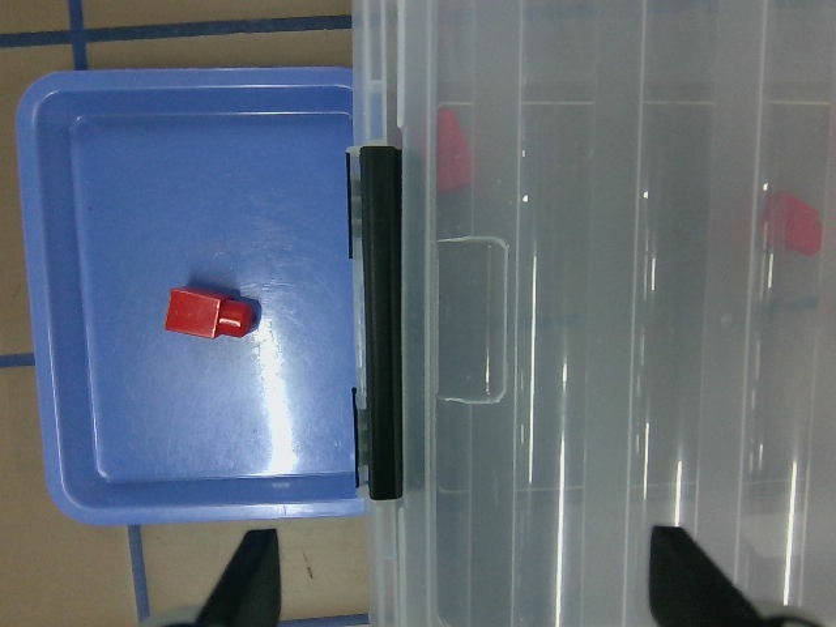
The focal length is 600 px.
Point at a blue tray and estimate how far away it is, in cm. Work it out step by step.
Position in the image: (166, 179)
Opposite edges: (183, 70), (195, 521)
Apparent span = √((195 - 183)² + (521 - 70)²) = 451 px
Physical span ≈ 33.2 cm
Distance from the camera = focal length × physical span / apparent span = 600 × 33.2 / 451 = 44.2 cm
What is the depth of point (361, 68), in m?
0.299
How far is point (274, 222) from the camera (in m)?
0.465
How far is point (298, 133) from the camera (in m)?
0.459
